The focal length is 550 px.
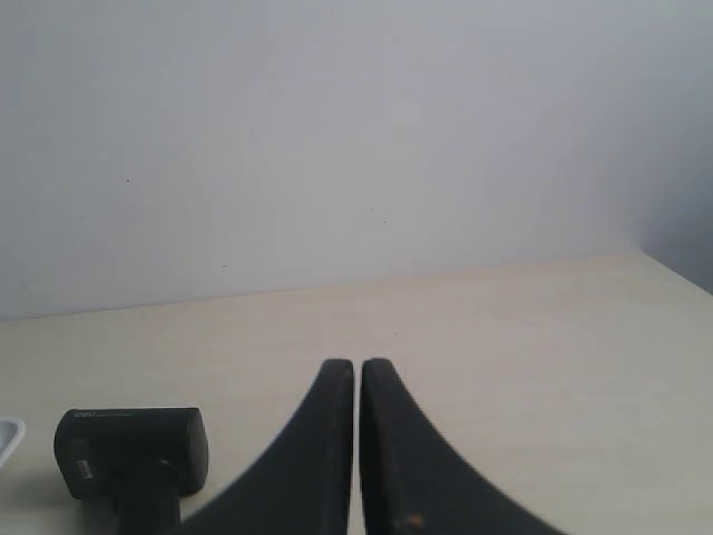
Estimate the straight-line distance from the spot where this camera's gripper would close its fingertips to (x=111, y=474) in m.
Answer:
0.337

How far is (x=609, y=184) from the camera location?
68.4cm

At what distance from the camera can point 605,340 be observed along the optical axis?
1.784 feet

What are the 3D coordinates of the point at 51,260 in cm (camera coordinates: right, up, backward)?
(-36.9, -1.6, -67.5)

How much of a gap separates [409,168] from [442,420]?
12.31 inches

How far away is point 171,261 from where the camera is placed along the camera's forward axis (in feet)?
2.252

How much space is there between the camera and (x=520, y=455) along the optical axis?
1.343ft

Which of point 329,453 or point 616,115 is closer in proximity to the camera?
point 329,453

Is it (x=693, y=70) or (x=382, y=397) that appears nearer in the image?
(x=382, y=397)

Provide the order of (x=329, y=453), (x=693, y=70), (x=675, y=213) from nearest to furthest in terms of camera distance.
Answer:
(x=329, y=453) < (x=693, y=70) < (x=675, y=213)

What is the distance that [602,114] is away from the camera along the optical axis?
25.44 inches

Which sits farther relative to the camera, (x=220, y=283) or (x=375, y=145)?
(x=220, y=283)

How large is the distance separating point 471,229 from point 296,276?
23.2 cm

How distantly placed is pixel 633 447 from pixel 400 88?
41.7 cm

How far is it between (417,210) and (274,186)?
17.7 cm

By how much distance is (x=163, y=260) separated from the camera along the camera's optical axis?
685 mm

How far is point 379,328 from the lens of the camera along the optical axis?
0.603 metres

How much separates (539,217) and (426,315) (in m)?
0.206

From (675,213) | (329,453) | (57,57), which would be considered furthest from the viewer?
(675,213)

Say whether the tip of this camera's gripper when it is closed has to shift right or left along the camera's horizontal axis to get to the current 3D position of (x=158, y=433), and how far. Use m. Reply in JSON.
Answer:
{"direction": "left", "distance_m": 0.135}

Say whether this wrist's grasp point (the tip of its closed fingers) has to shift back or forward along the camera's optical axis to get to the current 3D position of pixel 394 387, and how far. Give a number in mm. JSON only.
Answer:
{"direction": "back", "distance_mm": 18}

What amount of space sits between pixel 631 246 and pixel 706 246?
104 mm

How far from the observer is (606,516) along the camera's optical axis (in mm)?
353

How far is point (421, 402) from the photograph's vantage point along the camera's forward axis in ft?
1.565

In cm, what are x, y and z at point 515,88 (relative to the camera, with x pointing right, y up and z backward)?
(18.2, 18.0, -62.7)

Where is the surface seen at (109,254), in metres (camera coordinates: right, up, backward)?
(-0.300, -0.009, -0.677)

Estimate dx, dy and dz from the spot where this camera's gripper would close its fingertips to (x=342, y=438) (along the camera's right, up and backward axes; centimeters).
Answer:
(-0.4, 0.4, 3.4)
